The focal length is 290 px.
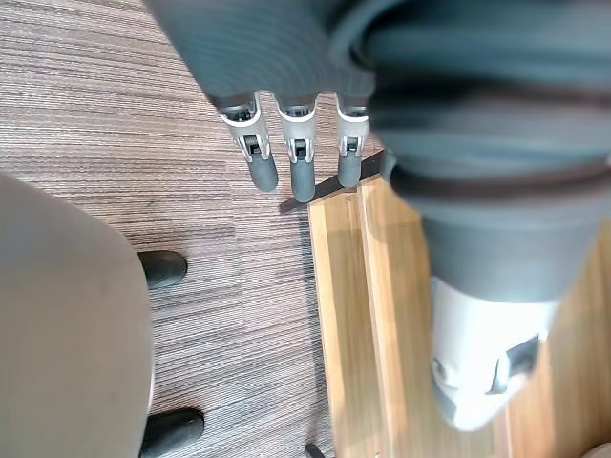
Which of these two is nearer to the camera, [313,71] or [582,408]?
[313,71]

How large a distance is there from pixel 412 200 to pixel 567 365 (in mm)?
324

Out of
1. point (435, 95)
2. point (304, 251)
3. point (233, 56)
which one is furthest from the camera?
point (304, 251)

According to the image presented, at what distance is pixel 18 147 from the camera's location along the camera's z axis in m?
0.43

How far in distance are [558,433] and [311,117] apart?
1.135 ft

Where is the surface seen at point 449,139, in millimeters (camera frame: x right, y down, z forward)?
(24, -17, 50)

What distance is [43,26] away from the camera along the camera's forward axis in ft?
1.48

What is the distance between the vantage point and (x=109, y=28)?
0.49 m

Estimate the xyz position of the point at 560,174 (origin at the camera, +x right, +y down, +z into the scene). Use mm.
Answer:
(42, -11, 49)

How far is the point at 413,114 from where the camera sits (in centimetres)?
5.3

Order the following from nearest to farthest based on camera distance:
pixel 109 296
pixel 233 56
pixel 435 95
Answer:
pixel 435 95 < pixel 233 56 < pixel 109 296

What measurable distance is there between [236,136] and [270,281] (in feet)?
1.62

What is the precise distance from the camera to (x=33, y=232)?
120mm

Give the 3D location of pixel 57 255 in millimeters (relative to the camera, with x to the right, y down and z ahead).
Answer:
(-112, 8, 127)

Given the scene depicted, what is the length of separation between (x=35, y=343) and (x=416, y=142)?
0.14 m

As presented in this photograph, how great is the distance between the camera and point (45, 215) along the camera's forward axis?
0.425ft

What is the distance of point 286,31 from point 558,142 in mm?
55

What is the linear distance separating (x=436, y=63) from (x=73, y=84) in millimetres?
624

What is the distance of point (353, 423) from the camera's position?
0.55 m

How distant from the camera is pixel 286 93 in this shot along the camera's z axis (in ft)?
0.27

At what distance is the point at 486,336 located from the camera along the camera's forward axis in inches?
2.80

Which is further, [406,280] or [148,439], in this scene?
[148,439]

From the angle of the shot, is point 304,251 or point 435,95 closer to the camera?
point 435,95
